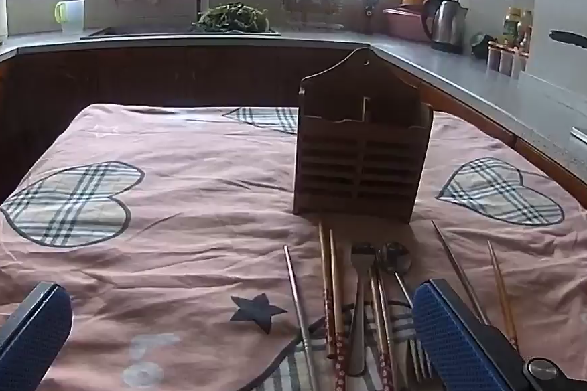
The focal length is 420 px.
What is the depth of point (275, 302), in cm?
33.0
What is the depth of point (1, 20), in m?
1.539
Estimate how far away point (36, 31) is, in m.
1.970
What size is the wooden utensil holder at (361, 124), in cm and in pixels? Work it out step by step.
Actual size ≈ 19.0 cm
Edges: (357, 214), (370, 50)
Size in the image = √((370 - 357)² + (214 - 50)²) = 165 px
